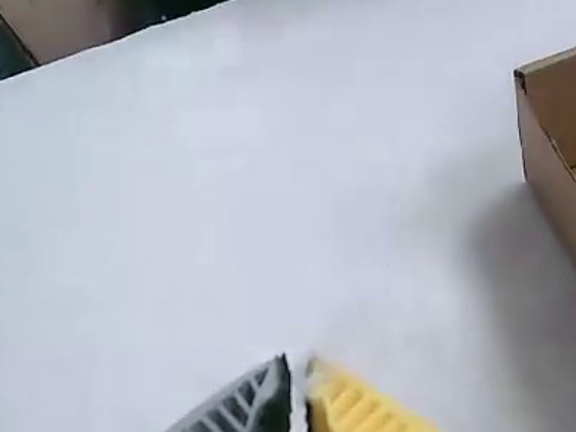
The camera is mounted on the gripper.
Operator: Which lies at a shorter distance from the camera: the point at (527,362) or the point at (82,247)? Reply in plain English.
Robot: The point at (527,362), by the look of it.
Operator: Give me the depth of the point at (460,168). Reply in plain English.
Robot: Around 26.3 centimetres.
Operator: Give me the range from the camera to the point at (5,276). Reply in plain English.
Robot: The camera is 31.3 centimetres from the point at (5,276).
Operator: how far apart the point at (115,228) and the point at (527,362)
Reply in plain English.
Robot: About 19.4 centimetres.
Operator: Estimate depth: the point at (115,228). Reply in plain English.
Robot: About 31.0 centimetres from the camera.
Operator: The point at (111,266): how much farther than the point at (468,405)? Reply in plain English.
Robot: 10.0 centimetres behind.
